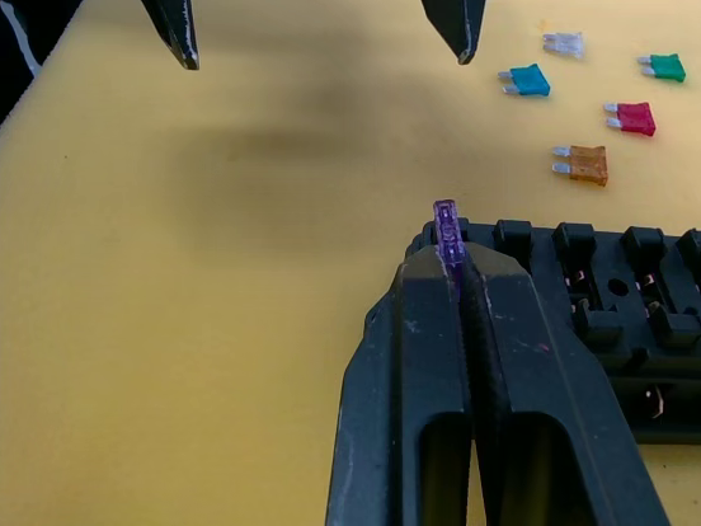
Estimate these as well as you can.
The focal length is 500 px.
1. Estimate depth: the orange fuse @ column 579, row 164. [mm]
About 168 millimeters
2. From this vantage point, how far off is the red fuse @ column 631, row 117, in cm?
About 18.7 centimeters
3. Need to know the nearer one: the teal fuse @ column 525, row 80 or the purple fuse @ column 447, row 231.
The purple fuse
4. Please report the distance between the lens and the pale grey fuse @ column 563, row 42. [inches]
About 8.6 inches
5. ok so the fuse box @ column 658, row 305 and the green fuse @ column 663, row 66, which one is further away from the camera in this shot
The green fuse
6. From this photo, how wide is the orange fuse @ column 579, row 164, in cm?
About 1.8 centimeters
